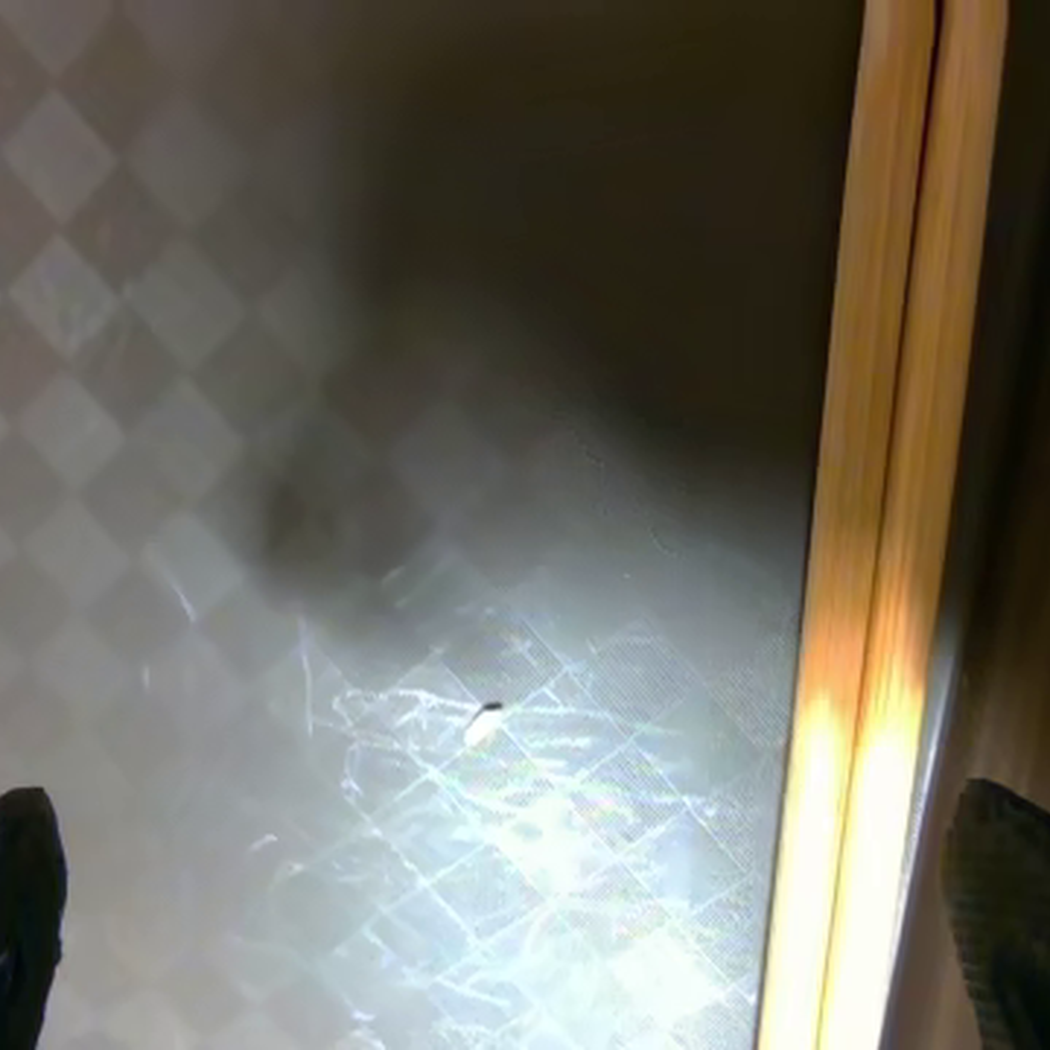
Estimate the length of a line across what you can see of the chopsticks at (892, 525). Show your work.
Physical size ≈ 1.4 cm
Opposite edges: (815, 518), (945, 531)
Size in pixels = √((945 − 815)² + (531 − 518)²) = 131 px
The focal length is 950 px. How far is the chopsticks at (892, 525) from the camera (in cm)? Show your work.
Distance = focal length × physical size / size in pixels = 950 × 1.4 / 131 = 10.2 cm
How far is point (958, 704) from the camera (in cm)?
11.4
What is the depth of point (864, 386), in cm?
10.6
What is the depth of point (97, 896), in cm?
14.8
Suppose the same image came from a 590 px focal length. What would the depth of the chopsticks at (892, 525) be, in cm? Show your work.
Distance = focal length × physical size / size in pixels = 590 × 1.4 / 131 = 6.3 cm
